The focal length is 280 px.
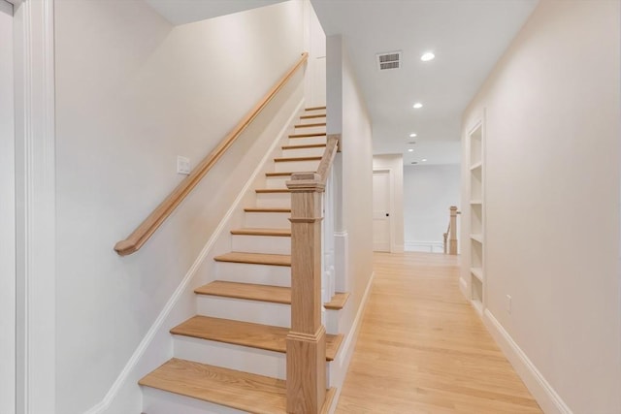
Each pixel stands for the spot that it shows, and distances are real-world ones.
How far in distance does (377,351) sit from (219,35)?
278cm

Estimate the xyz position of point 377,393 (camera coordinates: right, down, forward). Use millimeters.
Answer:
(411, 1134, 1728)

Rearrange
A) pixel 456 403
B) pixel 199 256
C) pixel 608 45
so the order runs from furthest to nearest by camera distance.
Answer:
pixel 199 256
pixel 456 403
pixel 608 45

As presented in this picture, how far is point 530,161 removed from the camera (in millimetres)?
1781

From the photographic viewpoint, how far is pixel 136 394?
4.80 feet

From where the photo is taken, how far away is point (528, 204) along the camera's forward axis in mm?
1814

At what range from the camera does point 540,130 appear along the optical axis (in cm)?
164

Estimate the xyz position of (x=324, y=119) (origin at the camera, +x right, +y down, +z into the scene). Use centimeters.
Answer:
(19, -120, 388)

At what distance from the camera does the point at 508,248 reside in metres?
2.12

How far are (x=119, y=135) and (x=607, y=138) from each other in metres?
2.15

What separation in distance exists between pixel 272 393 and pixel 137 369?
0.72 metres

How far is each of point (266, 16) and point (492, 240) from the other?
10.8 feet

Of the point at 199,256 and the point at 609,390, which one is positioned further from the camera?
the point at 199,256

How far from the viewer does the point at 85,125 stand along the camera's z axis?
126cm

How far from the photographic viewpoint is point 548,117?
156 centimetres

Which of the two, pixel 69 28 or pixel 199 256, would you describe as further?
pixel 199 256

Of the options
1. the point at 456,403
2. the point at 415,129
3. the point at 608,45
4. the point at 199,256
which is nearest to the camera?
the point at 608,45

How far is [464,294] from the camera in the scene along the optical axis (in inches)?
137

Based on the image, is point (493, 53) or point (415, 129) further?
point (415, 129)

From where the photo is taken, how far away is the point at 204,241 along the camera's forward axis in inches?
81.4

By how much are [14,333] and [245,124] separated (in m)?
1.85

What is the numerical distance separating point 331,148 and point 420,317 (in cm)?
212

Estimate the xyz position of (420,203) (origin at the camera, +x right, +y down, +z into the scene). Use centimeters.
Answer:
(360, -13, 928)
